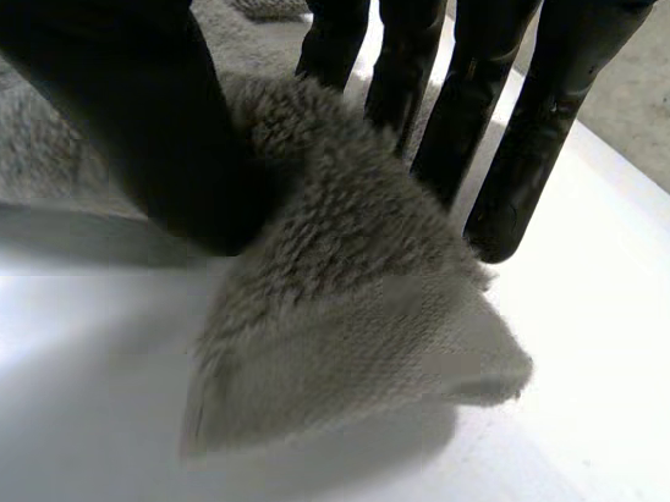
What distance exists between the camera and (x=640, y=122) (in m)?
0.575

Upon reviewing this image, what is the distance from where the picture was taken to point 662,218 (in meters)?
0.492

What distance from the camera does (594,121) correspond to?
0.605m

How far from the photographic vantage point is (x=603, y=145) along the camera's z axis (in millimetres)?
586

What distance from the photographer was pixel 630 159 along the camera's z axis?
0.590 m

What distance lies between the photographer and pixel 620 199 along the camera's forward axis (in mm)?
473

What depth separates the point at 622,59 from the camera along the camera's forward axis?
1.860 ft

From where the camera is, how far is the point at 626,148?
0.592 m
